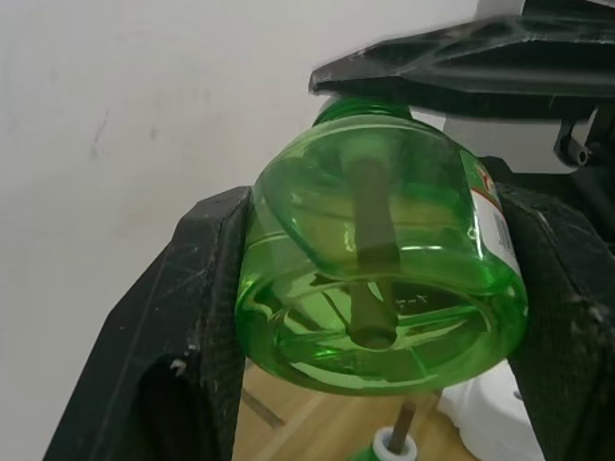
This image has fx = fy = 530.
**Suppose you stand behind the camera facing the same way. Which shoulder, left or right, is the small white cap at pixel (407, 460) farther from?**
Left

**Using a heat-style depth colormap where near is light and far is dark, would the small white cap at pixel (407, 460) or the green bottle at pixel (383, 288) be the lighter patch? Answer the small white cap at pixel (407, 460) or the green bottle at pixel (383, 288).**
The green bottle

